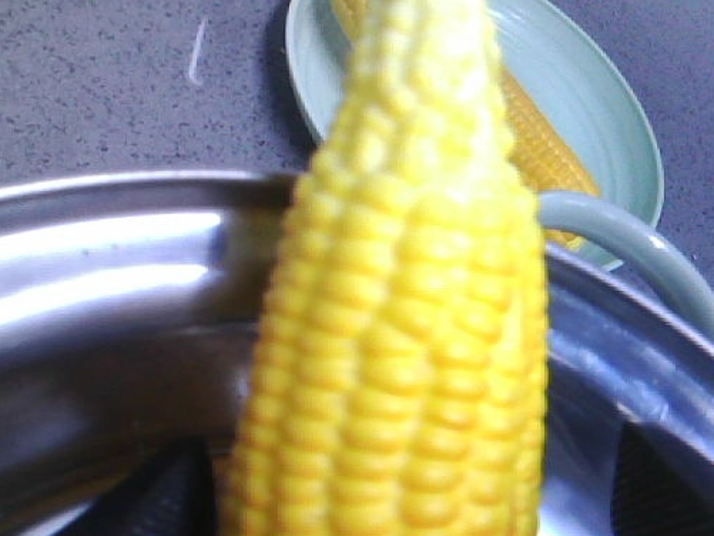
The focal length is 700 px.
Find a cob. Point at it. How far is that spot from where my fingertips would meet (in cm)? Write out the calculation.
Where the fingertips would meet: at (414, 468), depth ≈ 12.0 cm
Cob: at (382, 492), depth ≈ 8.8 cm
Forward = object depth − fingertip depth = 8.8 − 12.0 = -3.2 cm
Right of the fingertips ≈ -0.4 cm
Down from the fingertips ≈ -0.5 cm
Distance = √(forward² + right² + down²) = √((-3.2)² + (-0.4)² + (-0.5)²) = 3.3 cm
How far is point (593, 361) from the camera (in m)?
0.14
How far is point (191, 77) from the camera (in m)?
0.28
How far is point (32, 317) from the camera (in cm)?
10.0
